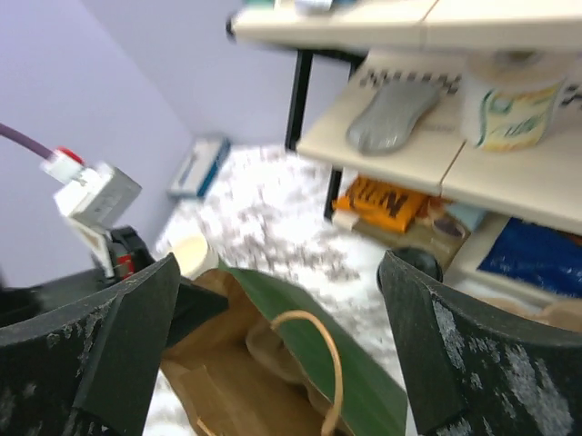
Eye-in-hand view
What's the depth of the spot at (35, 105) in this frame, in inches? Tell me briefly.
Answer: Estimated at 27.4 in.
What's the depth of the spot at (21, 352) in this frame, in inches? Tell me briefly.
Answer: Estimated at 2.5 in.
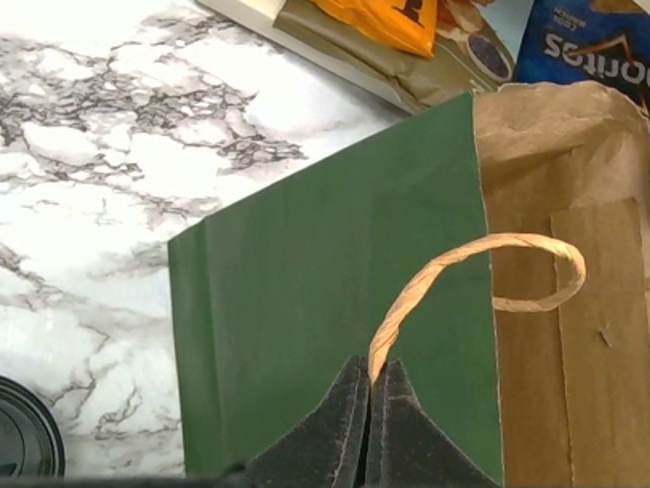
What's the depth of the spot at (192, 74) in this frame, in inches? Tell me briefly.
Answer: Estimated at 17.7 in.
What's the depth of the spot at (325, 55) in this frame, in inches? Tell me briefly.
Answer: Estimated at 19.0 in.
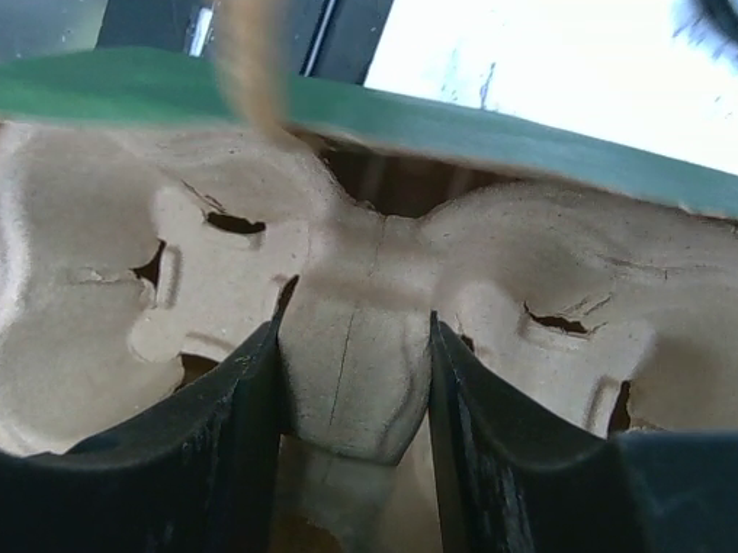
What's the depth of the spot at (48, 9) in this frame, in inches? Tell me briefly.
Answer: Estimated at 13.4 in.
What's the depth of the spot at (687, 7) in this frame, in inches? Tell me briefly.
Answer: Estimated at 12.1 in.
